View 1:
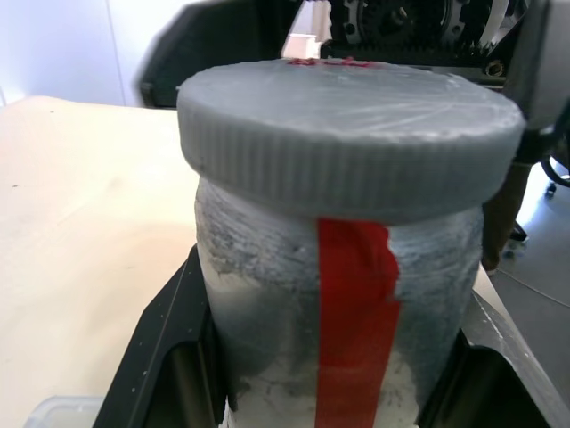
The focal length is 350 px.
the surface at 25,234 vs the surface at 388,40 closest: the surface at 388,40
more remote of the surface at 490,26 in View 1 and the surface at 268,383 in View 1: the surface at 490,26 in View 1
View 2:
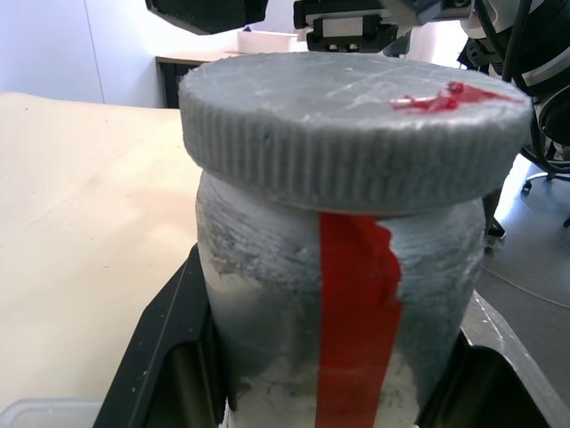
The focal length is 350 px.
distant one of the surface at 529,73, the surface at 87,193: the surface at 87,193
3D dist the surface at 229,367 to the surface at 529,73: 296mm
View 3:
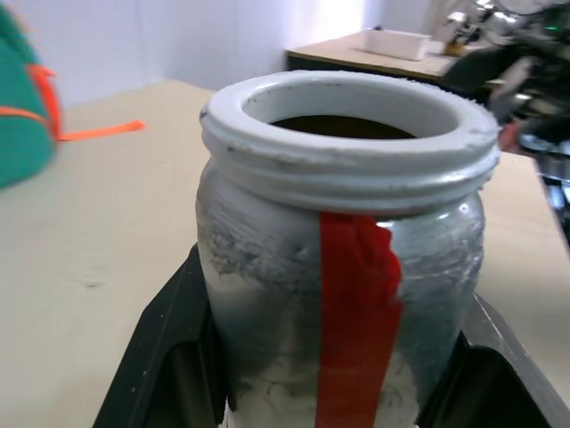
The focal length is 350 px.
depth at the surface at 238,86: 61mm
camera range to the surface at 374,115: 67mm
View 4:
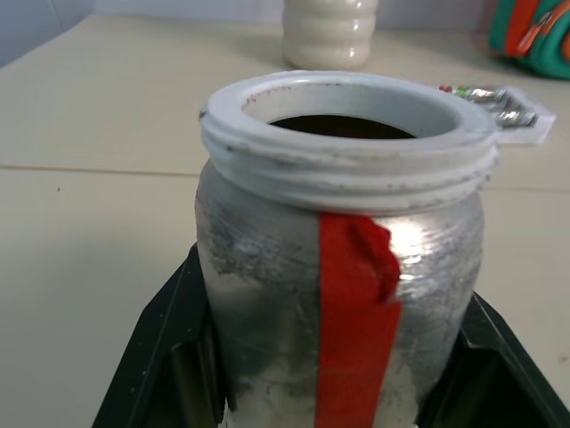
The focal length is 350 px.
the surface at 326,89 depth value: 67mm
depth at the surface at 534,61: 365mm
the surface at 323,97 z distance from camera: 68mm
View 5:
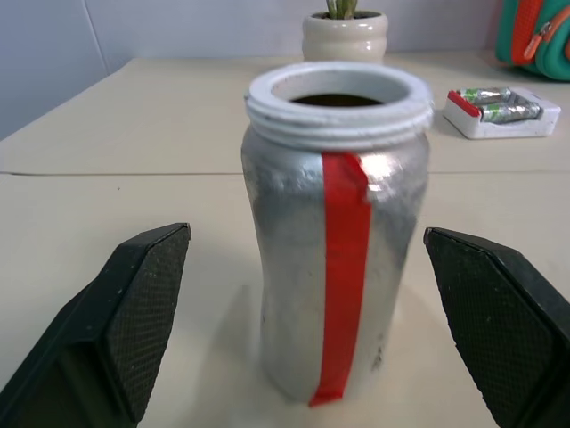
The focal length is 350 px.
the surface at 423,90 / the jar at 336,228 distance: 31mm
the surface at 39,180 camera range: 259mm
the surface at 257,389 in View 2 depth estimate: 62mm
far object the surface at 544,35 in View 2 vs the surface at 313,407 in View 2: the surface at 544,35 in View 2
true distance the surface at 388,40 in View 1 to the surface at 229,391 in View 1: 115mm
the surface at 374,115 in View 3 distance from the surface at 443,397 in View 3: 54mm
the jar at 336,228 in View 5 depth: 73mm
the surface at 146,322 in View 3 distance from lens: 61mm
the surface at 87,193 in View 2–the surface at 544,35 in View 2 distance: 433mm
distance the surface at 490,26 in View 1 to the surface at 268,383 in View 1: 120mm
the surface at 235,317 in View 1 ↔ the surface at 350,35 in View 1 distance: 107mm
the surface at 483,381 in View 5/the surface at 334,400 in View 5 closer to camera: the surface at 483,381 in View 5
